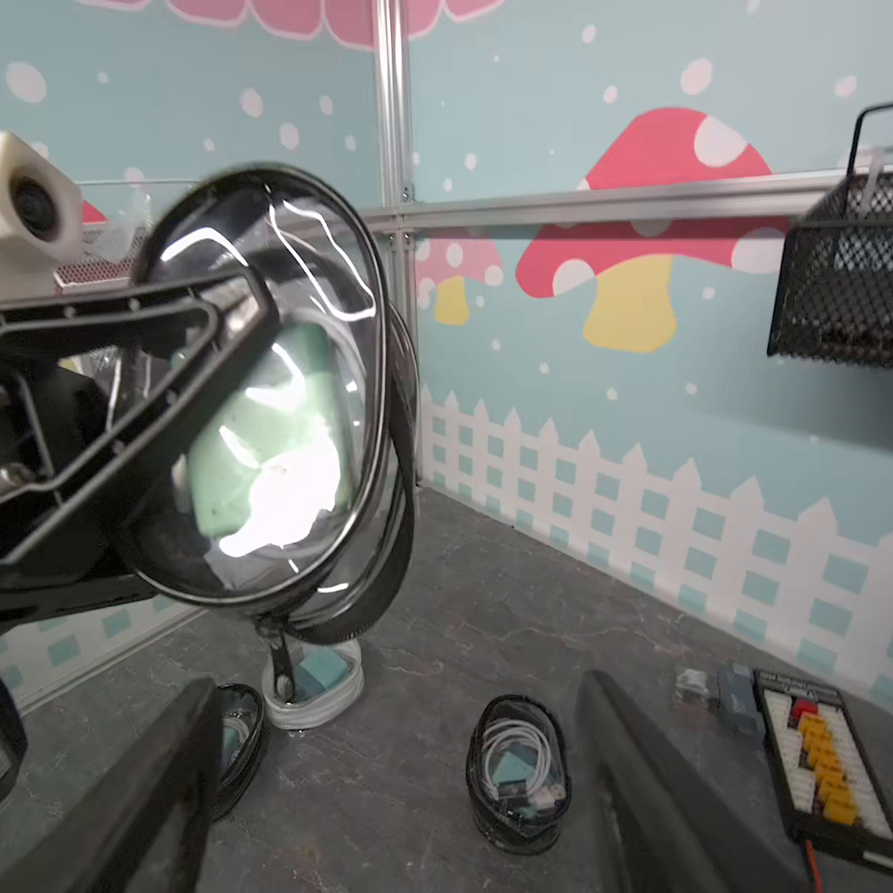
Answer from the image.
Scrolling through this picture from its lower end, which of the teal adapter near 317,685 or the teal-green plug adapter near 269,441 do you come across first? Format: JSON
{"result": "the teal adapter"}

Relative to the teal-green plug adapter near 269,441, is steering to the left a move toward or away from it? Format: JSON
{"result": "toward"}

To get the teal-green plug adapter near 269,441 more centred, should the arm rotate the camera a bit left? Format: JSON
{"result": "yes"}

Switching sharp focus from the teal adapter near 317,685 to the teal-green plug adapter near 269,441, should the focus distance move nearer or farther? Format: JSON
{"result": "nearer"}

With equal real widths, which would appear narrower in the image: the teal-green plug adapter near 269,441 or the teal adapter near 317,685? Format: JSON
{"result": "the teal adapter"}

